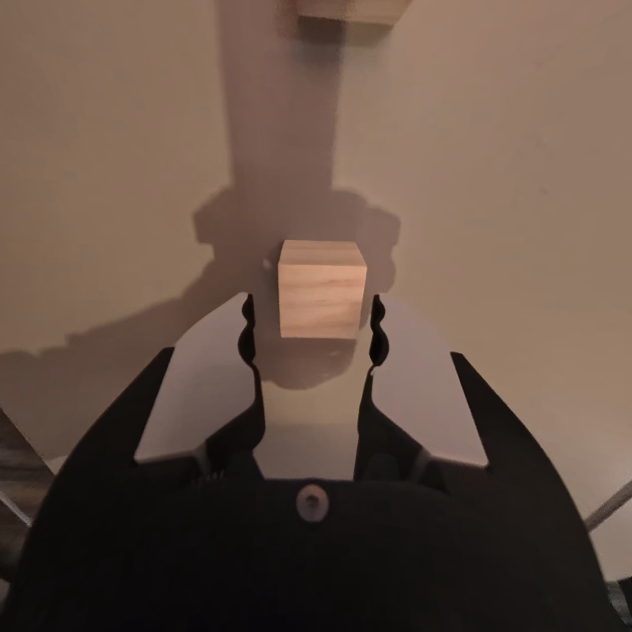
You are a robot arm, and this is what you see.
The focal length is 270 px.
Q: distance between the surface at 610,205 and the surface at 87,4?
0.249 m.

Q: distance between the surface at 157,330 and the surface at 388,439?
0.163 m.

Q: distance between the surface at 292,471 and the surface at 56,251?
0.248 m.

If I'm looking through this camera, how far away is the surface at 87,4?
0.101 m.

